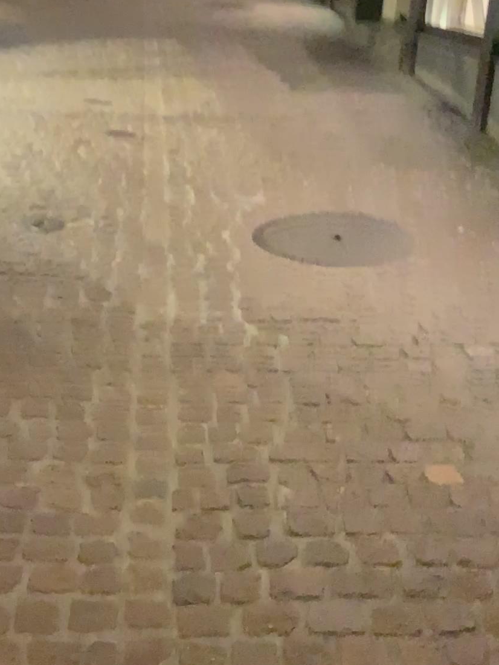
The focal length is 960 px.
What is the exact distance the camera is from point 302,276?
3.70 metres

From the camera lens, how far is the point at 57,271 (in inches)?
142

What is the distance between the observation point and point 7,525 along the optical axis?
83.3 inches

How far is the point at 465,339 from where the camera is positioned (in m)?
3.18

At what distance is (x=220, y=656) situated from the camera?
1.80 meters

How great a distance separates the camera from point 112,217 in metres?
4.26

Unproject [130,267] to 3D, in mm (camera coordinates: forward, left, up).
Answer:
(3706, 459, 250)

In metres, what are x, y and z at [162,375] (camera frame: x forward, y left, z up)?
(2.86, 0.26, -0.13)

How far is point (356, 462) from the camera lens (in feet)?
8.01

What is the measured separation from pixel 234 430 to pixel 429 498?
1.87 feet

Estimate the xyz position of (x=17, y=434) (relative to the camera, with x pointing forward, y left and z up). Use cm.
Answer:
(248, 61, -27)

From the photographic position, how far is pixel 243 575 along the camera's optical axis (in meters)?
2.02

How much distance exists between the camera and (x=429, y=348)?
3.11 meters
